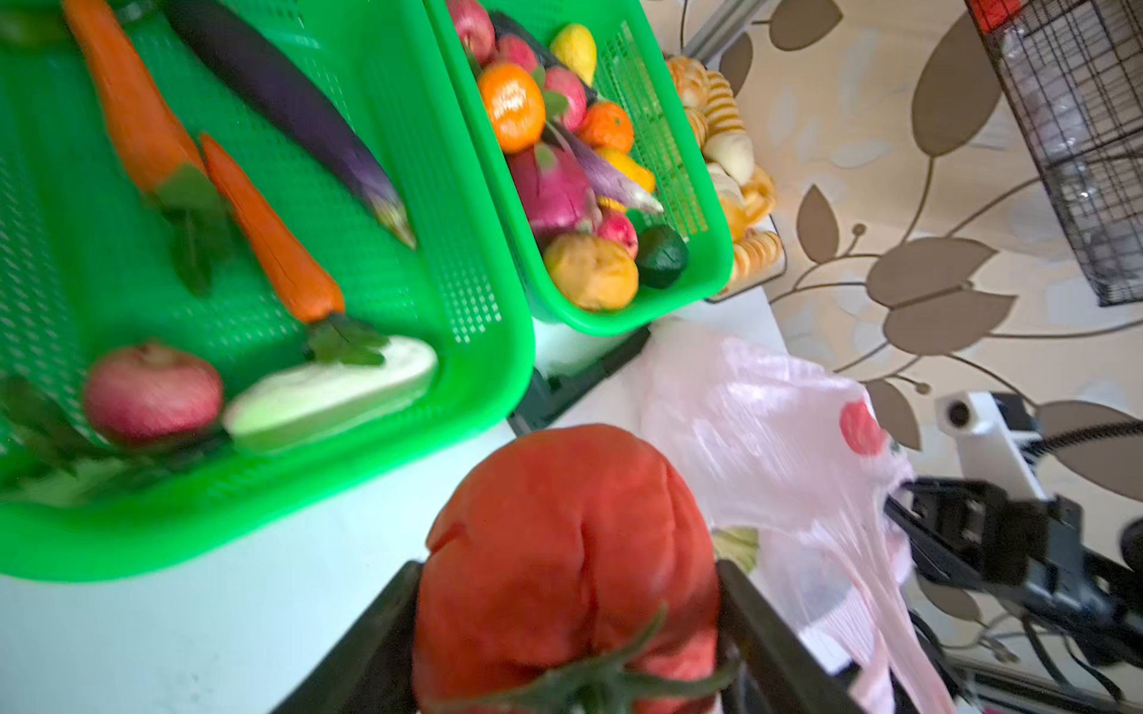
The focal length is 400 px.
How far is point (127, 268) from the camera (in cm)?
24.7
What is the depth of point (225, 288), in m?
0.271
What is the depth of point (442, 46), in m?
0.301
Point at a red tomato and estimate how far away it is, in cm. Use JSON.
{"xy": [557, 557], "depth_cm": 6.9}
